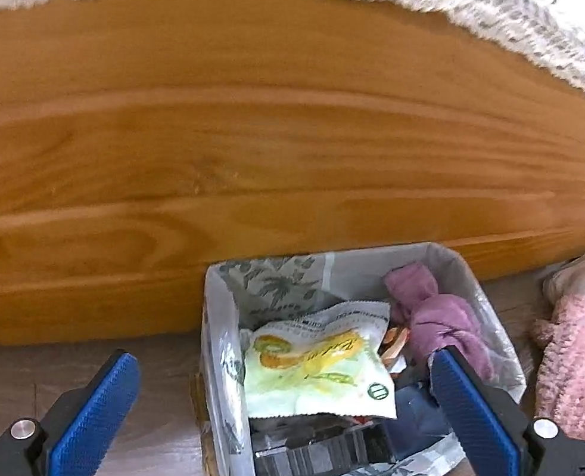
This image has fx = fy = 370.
Can you tell how far the surface at (x=336, y=474) is from the camera?
approximately 23.3 centimetres
Please determine how far apart the surface at (x=147, y=248) and the surface at (x=336, y=474) are.
approximately 22.2 centimetres
I need the depth offset of the surface at (x=147, y=248) relative to the surface at (x=236, y=116), please.
approximately 6.2 centimetres
Depth-wise, the surface at (x=357, y=137) or the surface at (x=568, y=132): which comes first?
the surface at (x=357, y=137)
Please report the distance between the lens and the surface at (x=92, y=67).
approximately 14.4 centimetres
